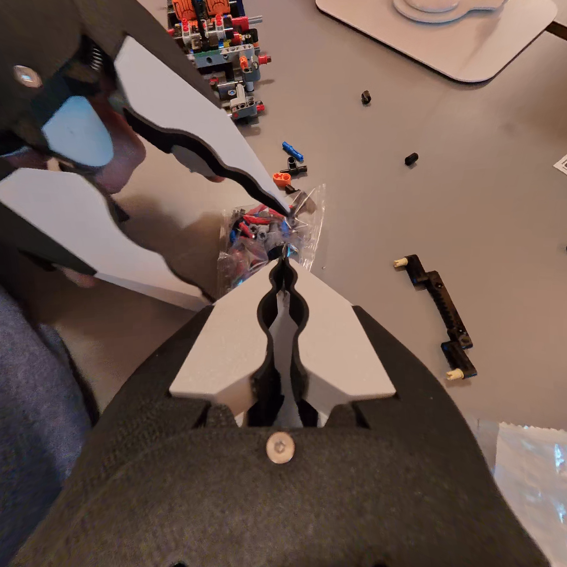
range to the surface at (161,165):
0.221 meters.
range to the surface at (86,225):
0.096 meters.
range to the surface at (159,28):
0.099 meters.
